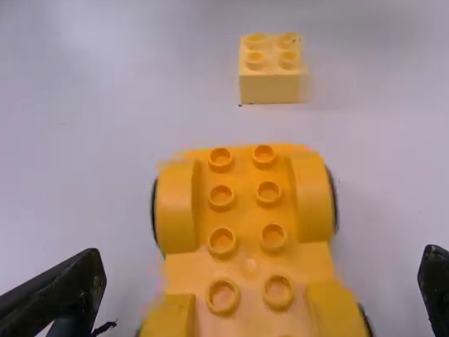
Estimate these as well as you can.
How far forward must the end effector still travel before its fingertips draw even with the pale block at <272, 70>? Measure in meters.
0.087 m
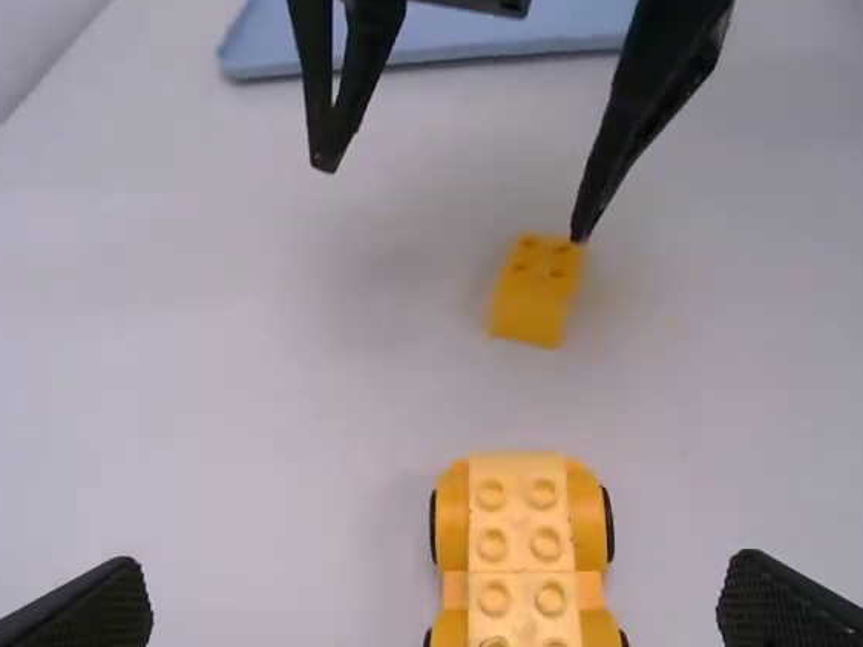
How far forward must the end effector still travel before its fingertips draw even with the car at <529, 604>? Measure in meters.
0.055 m
